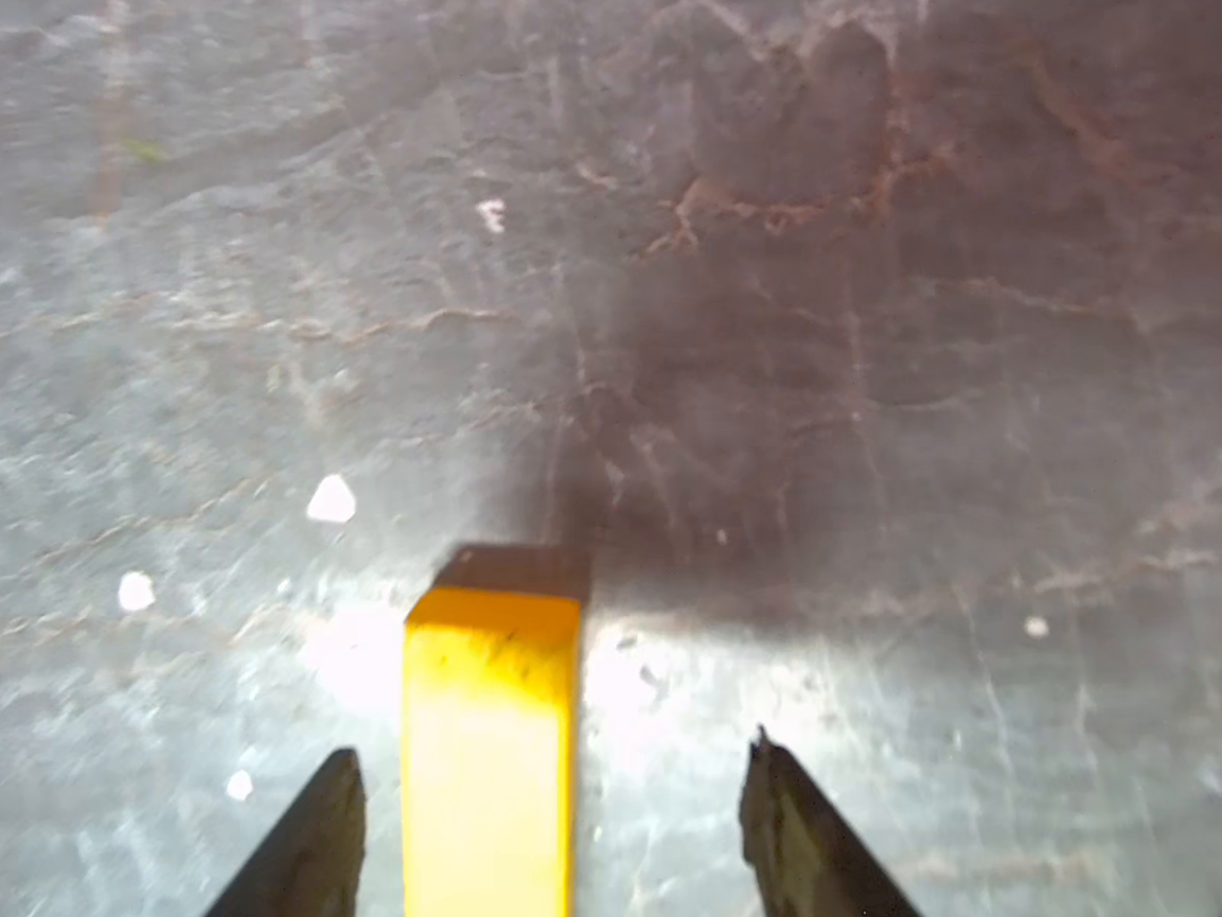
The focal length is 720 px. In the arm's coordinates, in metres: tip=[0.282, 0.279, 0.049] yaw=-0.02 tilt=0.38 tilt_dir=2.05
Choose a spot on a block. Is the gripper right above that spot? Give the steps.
Block: pixel (491, 815)
Spot straight below the gripper: (584, 689)
Error right in the image ~ -0.016 m
Error up in the image ~ -0.022 m
Image right, in the arm's axes = (cos(yaw), sin(yaw)) = (cos(-0.02), sin(-0.02)) = (1.000, -0.020)
Image up, in the arm's axes = (-sin(yaw), cos(yaw)) = (0.020, 1.000)
Move = error right * image right + error up * image up = -0.016 * (1.000, -0.020) + (-0.022) * (0.020, 1.000) = (-0.016, -0.022) m
New position = tip + move = (0.282, 0.279) + (-0.016, -0.022) = (0.266, 0.257) m
Distance to move = sqrt((-0.016)**2 + (-0.022)**2) = 0.027 m
Lined up (within 0.02 m)? 0.027 >= 0.02, so no
